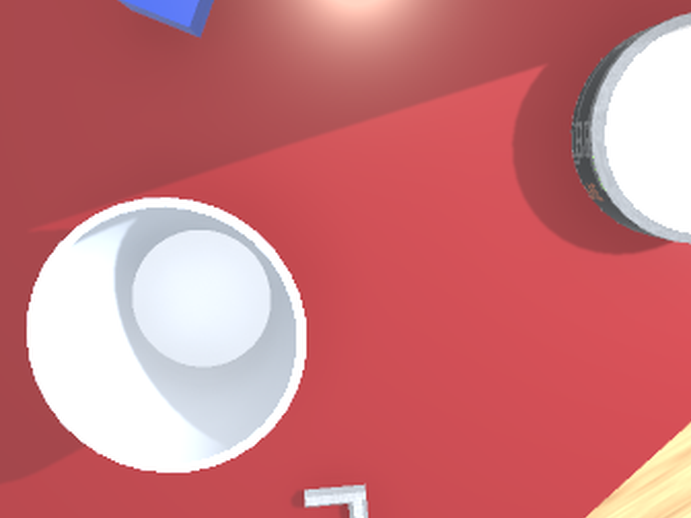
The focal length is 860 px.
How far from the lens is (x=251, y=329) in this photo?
360 millimetres

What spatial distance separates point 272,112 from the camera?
0.354m

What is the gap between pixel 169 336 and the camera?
35.9cm

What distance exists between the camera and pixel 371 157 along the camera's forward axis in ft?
1.171

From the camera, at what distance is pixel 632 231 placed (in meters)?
0.363

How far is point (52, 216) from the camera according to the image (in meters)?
0.357

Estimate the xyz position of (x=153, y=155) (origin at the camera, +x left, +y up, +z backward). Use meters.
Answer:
(0.079, 0.043, -0.355)

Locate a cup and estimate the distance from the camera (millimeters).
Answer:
(167, 334), 359 millimeters

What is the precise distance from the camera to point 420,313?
36.5 cm

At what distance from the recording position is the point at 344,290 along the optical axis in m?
0.363

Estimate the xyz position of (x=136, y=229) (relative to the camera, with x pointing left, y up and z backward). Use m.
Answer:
(0.075, 0.011, -0.309)

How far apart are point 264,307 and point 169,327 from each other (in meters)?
0.041
